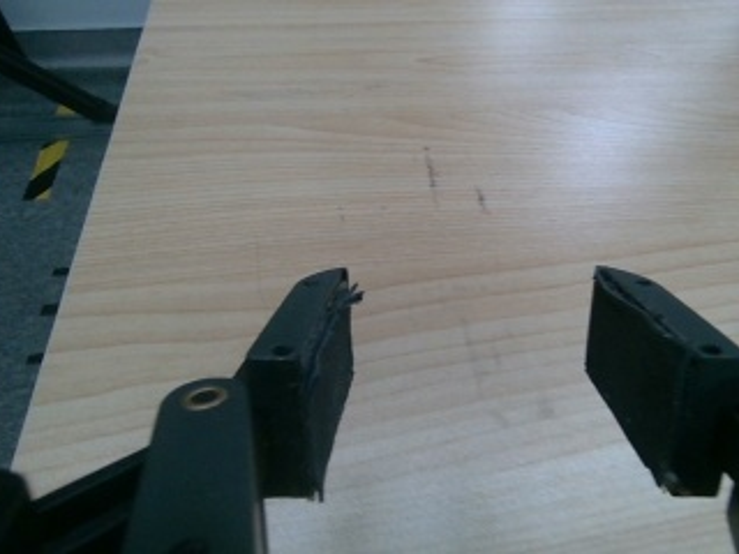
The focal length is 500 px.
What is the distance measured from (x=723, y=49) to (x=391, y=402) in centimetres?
33.1

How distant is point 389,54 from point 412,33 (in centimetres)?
3.0

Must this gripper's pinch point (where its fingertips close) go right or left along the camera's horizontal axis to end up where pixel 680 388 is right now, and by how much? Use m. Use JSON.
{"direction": "right", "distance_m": 0.024}

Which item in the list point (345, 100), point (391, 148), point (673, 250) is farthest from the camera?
point (345, 100)

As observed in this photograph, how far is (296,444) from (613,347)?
5.8 cm

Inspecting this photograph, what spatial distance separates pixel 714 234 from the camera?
212 mm

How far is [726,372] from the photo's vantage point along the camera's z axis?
0.213ft

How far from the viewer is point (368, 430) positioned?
0.535 ft

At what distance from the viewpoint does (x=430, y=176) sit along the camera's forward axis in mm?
237

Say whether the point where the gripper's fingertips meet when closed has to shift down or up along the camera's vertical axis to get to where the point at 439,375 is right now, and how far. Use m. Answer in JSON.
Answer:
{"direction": "down", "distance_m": 0.032}

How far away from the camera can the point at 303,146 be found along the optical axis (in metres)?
0.251

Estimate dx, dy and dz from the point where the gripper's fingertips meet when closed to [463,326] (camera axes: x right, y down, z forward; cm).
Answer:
(1.5, 1.7, 7.6)

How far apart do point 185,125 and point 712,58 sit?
32.3 cm

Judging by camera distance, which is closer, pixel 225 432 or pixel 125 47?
pixel 225 432

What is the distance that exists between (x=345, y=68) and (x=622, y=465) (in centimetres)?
24.9

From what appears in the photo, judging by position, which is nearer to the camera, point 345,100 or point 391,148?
point 391,148

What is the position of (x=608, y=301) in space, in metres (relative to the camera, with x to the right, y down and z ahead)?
(0.044, 0.004, 0.089)

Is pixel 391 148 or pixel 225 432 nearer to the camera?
pixel 225 432

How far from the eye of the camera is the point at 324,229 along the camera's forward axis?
217 mm

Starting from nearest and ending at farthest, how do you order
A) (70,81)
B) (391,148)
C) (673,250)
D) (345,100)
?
(673,250)
(391,148)
(345,100)
(70,81)

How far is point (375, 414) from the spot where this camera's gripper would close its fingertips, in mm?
74

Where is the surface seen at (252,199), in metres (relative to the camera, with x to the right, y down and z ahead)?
(-0.051, -0.034, 0.228)

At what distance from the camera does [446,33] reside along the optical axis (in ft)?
1.046

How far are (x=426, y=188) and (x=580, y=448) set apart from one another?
13.0cm

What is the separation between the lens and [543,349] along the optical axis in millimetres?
179

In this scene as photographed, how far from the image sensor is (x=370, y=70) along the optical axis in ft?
0.960

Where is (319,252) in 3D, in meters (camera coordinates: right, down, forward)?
(-0.020, -0.010, 0.209)
